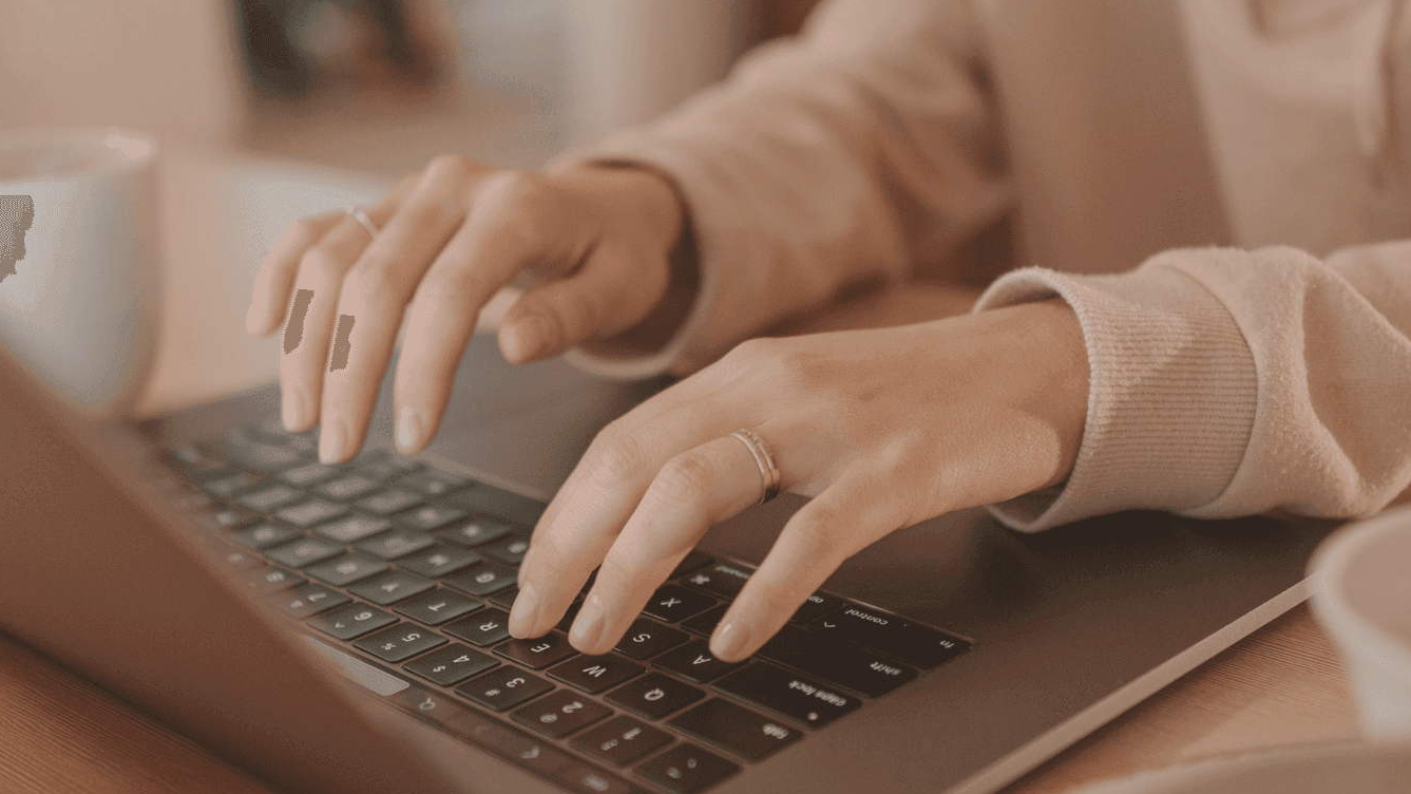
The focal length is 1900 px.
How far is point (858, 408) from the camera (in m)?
0.551
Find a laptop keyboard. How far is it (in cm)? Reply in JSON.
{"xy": [532, 695], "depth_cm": 46.9}
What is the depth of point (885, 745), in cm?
44.0
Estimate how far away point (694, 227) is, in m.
0.783
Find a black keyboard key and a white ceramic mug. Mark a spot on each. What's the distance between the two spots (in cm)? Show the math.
Black keyboard key: at (887, 634), depth ≈ 49.5 cm
White ceramic mug: at (40, 248), depth ≈ 64.3 cm
Gap in the image plane ≈ 29.4 cm
Depth gap = 64.3 - 49.5 = 14.8 cm
Distance = √(gap in the image plane² + depth gap²) = √(29.4² + 14.8²) = 32.9 cm
